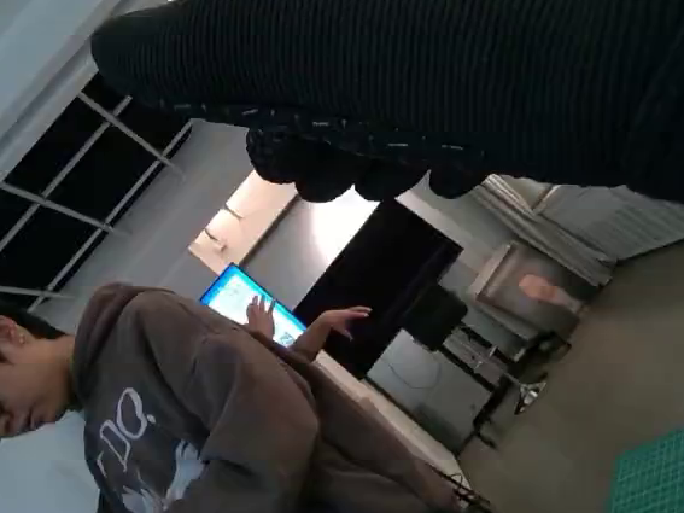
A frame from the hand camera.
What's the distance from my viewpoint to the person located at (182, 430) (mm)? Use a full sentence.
The z-distance from the camera to the person located at (182, 430) is 540 mm.
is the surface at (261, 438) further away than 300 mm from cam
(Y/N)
Y
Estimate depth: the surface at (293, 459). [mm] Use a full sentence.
Relative to the camera, the surface at (293, 459) sits at a depth of 478 mm.
